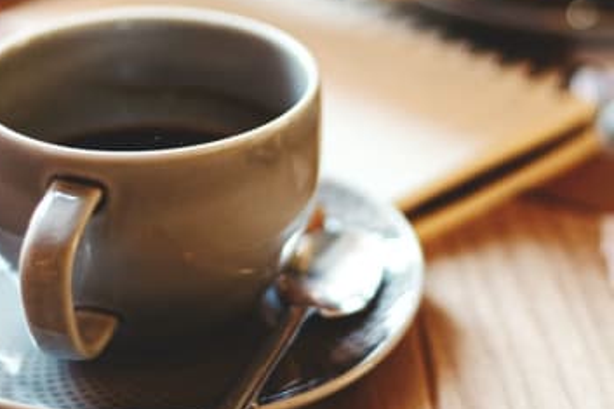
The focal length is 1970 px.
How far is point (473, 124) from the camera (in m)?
0.662
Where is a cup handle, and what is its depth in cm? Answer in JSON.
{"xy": [58, 274], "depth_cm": 48.3}
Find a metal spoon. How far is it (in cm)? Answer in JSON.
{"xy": [303, 293], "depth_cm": 54.0}
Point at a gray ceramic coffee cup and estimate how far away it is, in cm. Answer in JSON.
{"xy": [155, 197], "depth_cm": 49.5}
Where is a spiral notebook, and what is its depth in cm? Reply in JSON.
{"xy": [374, 84], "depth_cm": 70.3}
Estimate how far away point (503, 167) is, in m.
0.645
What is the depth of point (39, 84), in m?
0.560
